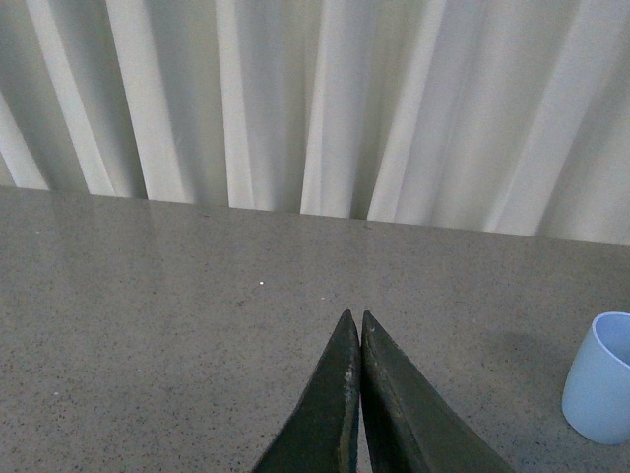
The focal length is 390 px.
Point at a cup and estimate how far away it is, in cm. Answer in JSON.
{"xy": [603, 389], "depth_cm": 32.2}
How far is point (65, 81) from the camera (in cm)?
59.2
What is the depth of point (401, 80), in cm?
54.2
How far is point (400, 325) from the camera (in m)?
0.468
